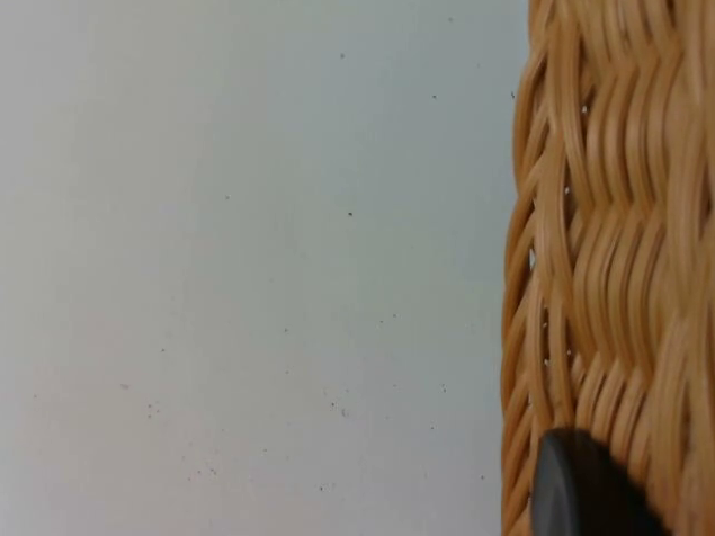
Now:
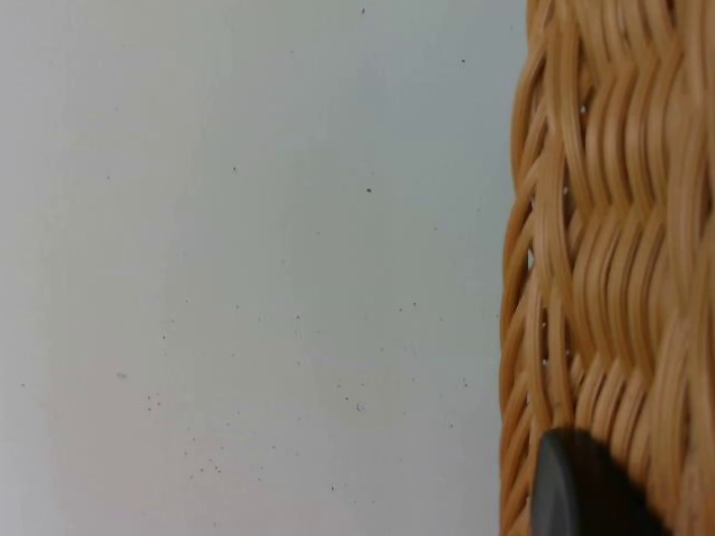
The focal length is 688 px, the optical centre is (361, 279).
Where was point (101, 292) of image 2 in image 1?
[104, 309]
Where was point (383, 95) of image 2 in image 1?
[360, 123]
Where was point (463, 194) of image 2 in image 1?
[438, 212]
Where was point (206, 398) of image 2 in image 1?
[202, 405]
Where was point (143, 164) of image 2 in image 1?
[141, 192]
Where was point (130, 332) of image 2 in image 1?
[130, 346]
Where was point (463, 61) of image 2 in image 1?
[434, 91]
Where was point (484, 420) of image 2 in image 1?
[464, 423]
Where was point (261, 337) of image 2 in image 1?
[252, 348]
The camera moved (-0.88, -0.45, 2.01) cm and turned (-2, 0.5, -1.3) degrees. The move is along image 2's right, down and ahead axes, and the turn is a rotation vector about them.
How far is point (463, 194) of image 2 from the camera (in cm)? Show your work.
Same point in image 1: (438, 212)
Lens distortion: small
Corrected for the turn = (438, 212) rotated by (2, -0.5, 1.3) degrees = (434, 189)
Disparity in x = 434 - 463 = -29 px
Pixels from centre = 434 - 361 = 73 px
Depth = (focal length * move right - pixels from centre * move ahead) / disparity = (688 * (-0.88) - 73 * 2.01) / (-29) = (-605.44 - 146.73) / (-29) = -752.17 / (-29) = 25.9 cm
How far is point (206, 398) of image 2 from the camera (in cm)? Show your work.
Same point in image 1: (202, 405)
Lens distortion: small
Corrected for the turn = (202, 405) rotated by (2, -0.5, 1.3) degrees = (194, 377)
Disparity in y = 377 - 398 = -21 px
Pixels from centre = 377 - 279 = 98 px
Depth = (focal length * move down - pixels from centre * move ahead) / disparity = (688 * (-0.45) - 98 * 2.01) / (-21) = (-309.6 - 196.98) / (-21) = -506.58 / (-21) = 24.1 cm
